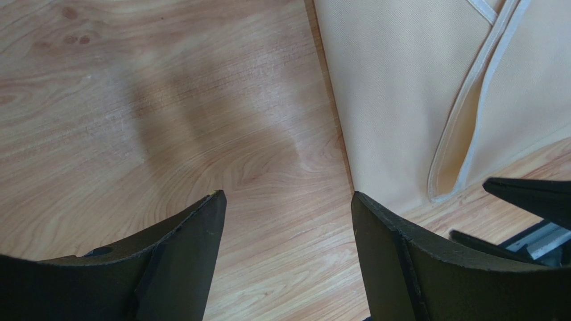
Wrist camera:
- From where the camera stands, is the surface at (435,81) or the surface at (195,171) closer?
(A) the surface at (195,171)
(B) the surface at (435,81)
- A
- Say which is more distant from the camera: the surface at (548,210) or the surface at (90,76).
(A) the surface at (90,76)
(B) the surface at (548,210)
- B
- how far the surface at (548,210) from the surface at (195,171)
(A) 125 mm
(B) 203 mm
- B
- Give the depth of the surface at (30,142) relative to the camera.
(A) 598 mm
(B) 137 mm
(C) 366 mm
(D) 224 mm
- B
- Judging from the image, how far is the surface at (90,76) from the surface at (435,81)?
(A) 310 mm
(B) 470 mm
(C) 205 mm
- C
